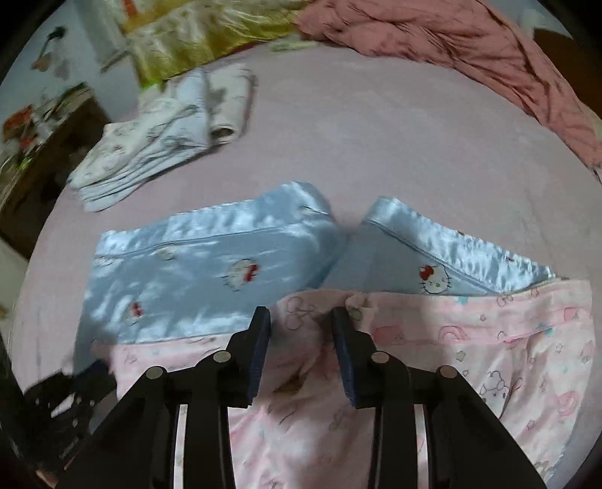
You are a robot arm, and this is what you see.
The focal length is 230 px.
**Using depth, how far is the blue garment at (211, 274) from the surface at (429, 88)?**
472 mm.

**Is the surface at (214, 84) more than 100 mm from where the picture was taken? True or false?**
True.

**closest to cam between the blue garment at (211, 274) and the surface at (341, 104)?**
The blue garment at (211, 274).

